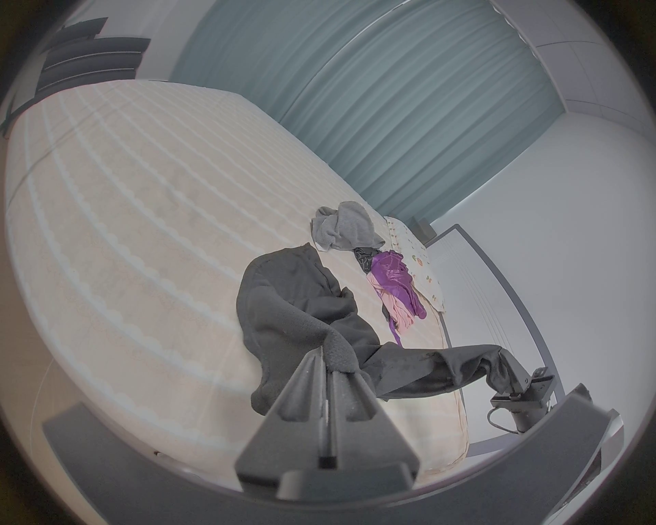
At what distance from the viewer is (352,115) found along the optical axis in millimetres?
1164

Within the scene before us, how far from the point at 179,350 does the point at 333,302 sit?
0.268m

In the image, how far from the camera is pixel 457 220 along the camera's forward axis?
1315 millimetres

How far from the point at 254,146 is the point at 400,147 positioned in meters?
1.234

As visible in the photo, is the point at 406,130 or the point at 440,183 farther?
the point at 440,183

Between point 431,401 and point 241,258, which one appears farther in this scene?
point 431,401

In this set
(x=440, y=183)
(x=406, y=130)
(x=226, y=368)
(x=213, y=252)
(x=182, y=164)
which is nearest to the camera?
(x=226, y=368)

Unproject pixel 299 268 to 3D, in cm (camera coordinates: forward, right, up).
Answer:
(36.9, -5.9, -1.3)

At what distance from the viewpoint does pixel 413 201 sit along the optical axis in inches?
60.49

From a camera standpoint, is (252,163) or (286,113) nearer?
(252,163)

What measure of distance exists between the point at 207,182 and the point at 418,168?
1.599 m

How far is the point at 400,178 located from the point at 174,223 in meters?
1.639

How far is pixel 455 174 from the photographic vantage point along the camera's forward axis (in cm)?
128.3

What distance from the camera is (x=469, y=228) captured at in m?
1.156

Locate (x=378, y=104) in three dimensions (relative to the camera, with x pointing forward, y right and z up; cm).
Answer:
(107.3, 40.1, 125.3)

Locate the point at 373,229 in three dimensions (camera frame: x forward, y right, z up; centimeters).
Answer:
(58.4, 15.6, 11.1)

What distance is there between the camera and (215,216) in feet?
0.987

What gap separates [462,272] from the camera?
38.16 inches

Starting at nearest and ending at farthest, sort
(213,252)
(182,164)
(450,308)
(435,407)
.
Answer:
(213,252) < (182,164) < (435,407) < (450,308)

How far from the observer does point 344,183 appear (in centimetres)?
117.5

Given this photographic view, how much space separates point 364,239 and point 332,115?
1284 millimetres

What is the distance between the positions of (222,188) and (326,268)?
30.6 centimetres

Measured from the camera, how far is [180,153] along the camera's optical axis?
0.303 m
